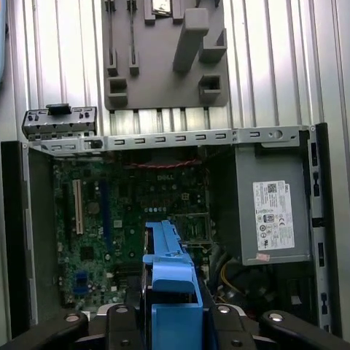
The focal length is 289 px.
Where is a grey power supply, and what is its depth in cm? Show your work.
Position in the image: (275, 212)
Edge pixels: (256, 145), (265, 262)
Apparent size = √((265 - 256)² + (262 - 145)²) = 117 px
Real size ≈ 13.3 cm
Depth = focal length × real size / apparent size = 289 × 13.3 / 117 = 32.9 cm
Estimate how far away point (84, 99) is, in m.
0.489
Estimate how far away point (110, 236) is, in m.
0.463
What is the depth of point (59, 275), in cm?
45.6
